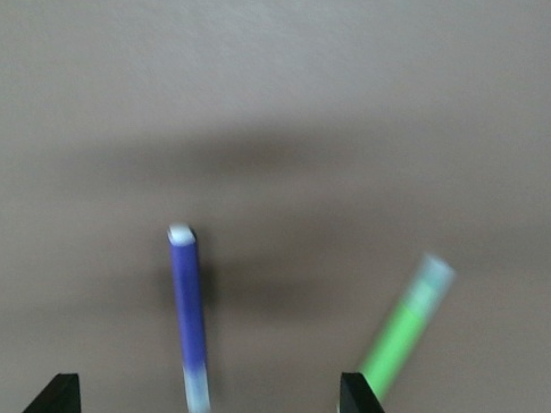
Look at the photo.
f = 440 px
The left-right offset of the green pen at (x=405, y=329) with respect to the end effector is 115 millimetres to the right.
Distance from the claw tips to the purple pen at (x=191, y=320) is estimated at 118 millimetres.
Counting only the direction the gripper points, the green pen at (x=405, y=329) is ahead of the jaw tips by 112 millimetres.
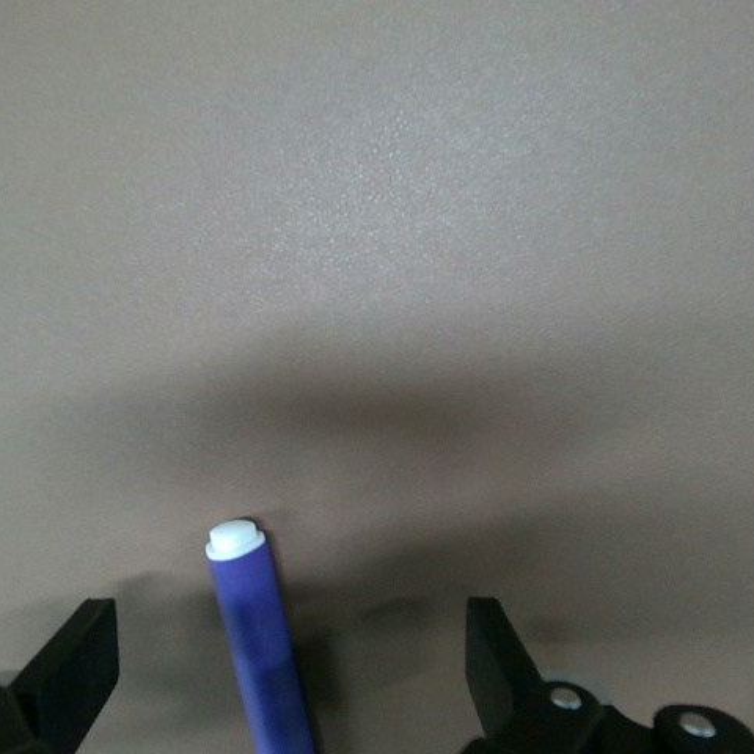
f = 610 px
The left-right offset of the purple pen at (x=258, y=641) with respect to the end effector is 8 millimetres to the left.
